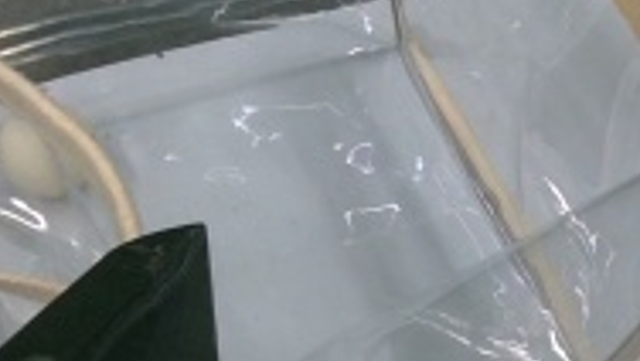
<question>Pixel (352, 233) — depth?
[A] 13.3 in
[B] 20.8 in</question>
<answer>A</answer>
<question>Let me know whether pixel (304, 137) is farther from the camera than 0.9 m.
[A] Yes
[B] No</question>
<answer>B</answer>
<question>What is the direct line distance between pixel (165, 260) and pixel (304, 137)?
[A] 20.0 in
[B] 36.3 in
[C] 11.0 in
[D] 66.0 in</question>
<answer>C</answer>
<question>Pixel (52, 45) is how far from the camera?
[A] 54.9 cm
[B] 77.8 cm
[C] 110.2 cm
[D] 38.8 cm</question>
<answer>D</answer>
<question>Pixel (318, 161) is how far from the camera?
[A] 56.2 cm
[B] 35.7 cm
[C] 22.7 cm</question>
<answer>B</answer>
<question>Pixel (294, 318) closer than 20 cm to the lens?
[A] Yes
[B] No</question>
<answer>B</answer>
